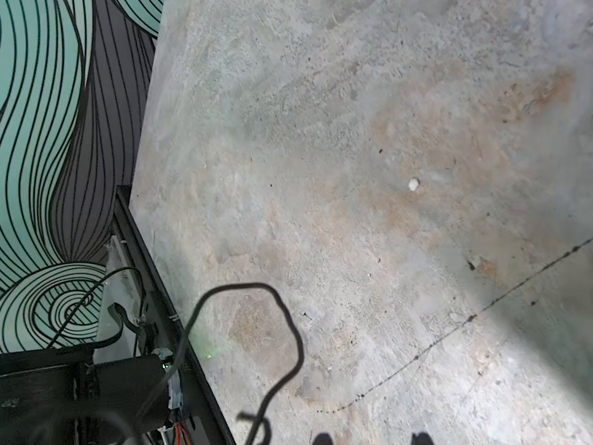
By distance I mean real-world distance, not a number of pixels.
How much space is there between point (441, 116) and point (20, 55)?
497 millimetres

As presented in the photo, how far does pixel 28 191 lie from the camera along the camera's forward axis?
538 millimetres

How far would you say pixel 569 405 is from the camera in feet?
0.328

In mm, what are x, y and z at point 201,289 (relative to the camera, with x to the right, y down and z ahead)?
(-80, 57, 341)

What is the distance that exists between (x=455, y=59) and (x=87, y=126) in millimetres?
506

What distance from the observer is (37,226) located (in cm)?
56.3

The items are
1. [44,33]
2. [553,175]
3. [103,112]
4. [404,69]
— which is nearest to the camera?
[553,175]

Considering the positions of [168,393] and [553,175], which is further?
[168,393]

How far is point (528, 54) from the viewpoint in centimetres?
11.9

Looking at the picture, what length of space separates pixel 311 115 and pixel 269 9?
0.308ft

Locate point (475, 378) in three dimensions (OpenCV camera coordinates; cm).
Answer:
(7.0, 5.7, 12.7)

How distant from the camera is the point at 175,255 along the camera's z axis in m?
0.395

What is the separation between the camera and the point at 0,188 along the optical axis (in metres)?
0.524

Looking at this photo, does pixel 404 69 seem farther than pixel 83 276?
No

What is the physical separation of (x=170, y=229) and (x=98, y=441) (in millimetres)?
184

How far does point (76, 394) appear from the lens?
12.05 inches

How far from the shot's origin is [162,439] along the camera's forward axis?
0.405 metres

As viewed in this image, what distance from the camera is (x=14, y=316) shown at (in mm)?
607

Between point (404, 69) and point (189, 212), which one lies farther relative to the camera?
point (189, 212)

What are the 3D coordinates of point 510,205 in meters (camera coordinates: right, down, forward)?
(0.078, -0.006, 0.120)

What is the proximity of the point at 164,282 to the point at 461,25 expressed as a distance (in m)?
0.368

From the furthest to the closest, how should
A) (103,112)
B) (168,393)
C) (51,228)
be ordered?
(51,228), (103,112), (168,393)

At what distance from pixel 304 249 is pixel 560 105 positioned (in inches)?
5.82
